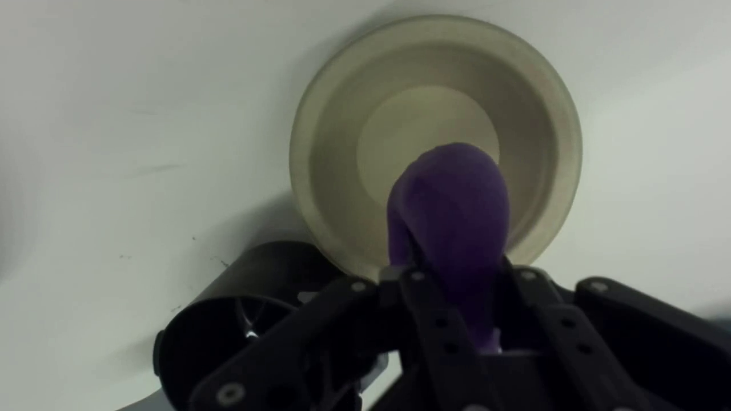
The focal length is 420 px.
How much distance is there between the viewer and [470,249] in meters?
0.14

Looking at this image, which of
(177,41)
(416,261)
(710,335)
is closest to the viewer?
(710,335)

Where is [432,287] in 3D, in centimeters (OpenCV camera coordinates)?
(1.8, 2.3, 12.1)

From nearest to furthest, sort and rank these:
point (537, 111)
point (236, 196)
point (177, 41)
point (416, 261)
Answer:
point (416, 261) → point (537, 111) → point (177, 41) → point (236, 196)

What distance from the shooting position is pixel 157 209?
0.929 ft

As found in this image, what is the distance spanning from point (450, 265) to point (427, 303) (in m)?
0.04

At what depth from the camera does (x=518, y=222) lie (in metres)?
0.24

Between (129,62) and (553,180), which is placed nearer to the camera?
(553,180)

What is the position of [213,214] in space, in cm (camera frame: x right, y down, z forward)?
(-10.4, 0.5, 28.1)

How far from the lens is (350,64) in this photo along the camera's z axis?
0.704 feet

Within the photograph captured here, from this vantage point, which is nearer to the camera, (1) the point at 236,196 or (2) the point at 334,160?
(2) the point at 334,160

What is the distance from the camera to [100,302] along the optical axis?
1.020 feet

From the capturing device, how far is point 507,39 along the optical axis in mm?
204

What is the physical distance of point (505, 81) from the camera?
8.61 inches

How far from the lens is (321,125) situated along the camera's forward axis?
8.89 inches

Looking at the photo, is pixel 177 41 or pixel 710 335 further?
pixel 177 41

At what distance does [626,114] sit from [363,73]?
154 millimetres

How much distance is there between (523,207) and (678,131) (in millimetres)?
100

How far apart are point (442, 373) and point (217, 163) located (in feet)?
0.75

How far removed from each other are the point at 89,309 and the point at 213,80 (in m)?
0.20

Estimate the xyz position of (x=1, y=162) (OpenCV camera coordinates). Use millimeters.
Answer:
(-245, -30, 280)

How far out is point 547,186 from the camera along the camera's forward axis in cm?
22.7
